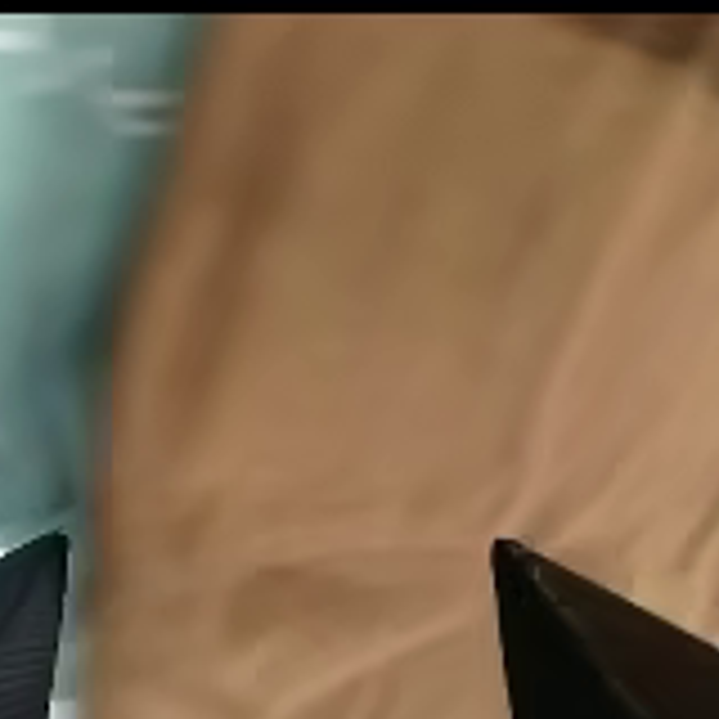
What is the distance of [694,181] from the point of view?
28.2 cm

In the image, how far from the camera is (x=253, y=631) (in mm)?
231

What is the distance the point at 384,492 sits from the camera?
0.797 ft

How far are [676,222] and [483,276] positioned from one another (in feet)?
0.26

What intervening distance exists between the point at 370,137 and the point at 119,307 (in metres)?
0.06

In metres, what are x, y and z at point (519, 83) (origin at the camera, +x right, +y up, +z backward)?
(0.030, 0.053, -0.211)

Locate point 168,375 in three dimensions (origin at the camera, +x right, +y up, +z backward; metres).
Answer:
(-0.032, -0.003, -0.178)

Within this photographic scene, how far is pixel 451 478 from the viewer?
262mm

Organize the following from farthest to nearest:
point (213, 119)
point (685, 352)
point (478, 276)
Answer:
point (685, 352)
point (478, 276)
point (213, 119)

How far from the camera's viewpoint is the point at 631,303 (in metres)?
0.29

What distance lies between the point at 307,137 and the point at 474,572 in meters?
0.15

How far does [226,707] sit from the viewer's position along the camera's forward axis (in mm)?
236

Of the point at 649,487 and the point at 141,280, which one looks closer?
the point at 141,280

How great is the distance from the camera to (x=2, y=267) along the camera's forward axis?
147mm

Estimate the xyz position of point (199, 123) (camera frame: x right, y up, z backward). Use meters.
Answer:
(-0.024, 0.035, -0.160)

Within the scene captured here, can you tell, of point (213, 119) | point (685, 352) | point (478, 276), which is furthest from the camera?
point (685, 352)

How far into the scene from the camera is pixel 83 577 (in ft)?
0.60

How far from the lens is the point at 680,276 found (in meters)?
0.30

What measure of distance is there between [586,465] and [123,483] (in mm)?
169

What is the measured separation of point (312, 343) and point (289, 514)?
0.04 meters

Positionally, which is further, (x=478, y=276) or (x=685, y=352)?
(x=685, y=352)

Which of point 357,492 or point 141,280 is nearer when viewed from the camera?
point 141,280
